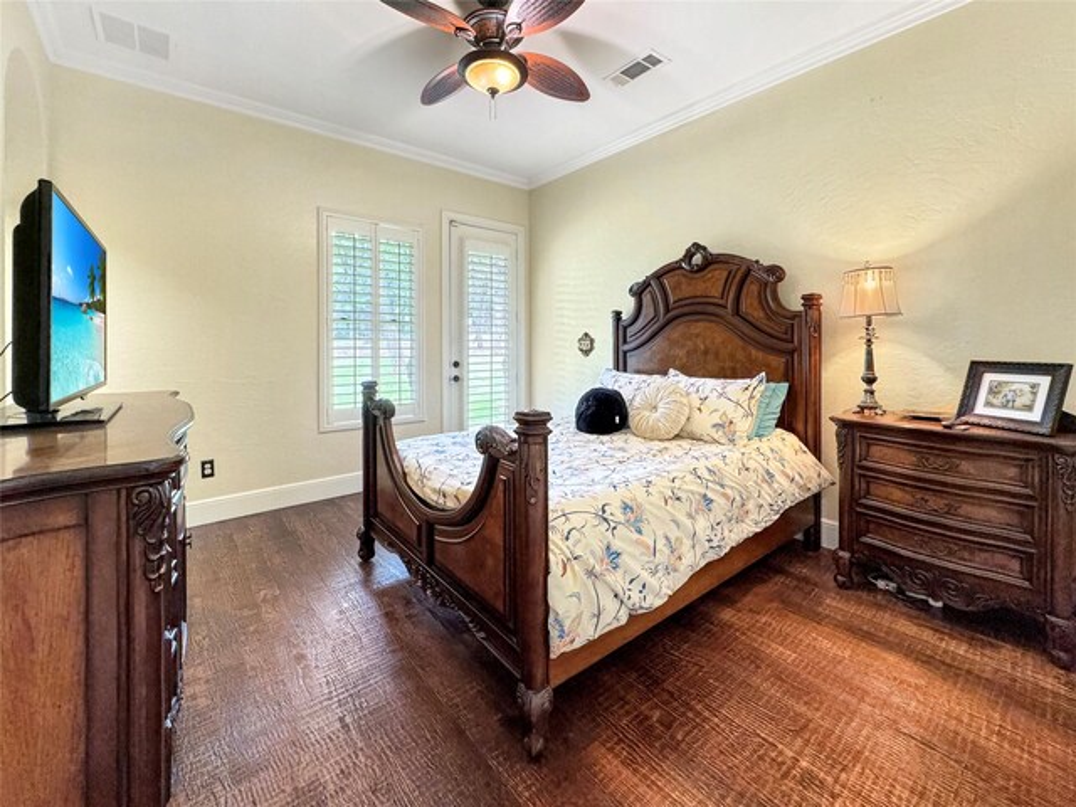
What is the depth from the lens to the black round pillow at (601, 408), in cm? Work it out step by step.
Edge pixels: (574, 412), (628, 412)
Actual size across the view ≈ 34.1 cm
Size in the image = 628 − 574 = 54 px
Focal length ≈ 480 px
Distance from the camera = focal length × actual size / size in the image = 480 × 34.1 / 54 = 303.1 cm
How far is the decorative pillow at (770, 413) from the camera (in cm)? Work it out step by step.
Edge pixels: (778, 382), (759, 437)
Actual size across the view ≈ 34.9 cm
Size in the image = √((778 − 759)² + (437 − 382)²) = 58 px
Distance from the camera = focal length × actual size / size in the image = 480 × 34.9 / 58 = 288.8 cm
